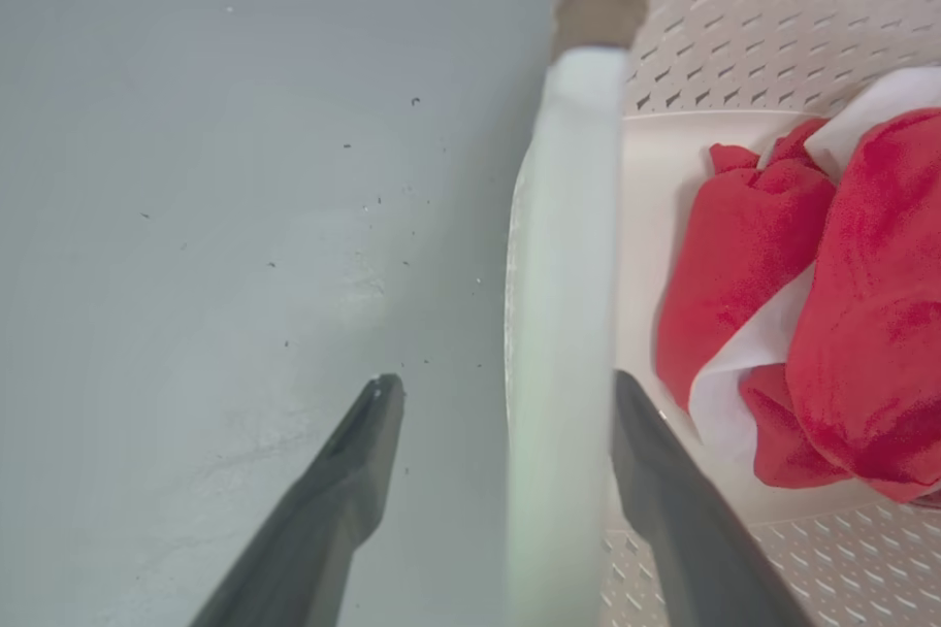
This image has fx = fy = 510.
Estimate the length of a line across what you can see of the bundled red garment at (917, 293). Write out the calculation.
True span ≈ 15.2 cm
Endpoints: (901, 501), (932, 110)
Span in the image = √((932 − 901)² + (501 − 110)²) = 392 px
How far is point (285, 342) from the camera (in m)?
0.242
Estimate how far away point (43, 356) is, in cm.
23.0
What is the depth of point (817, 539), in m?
0.254
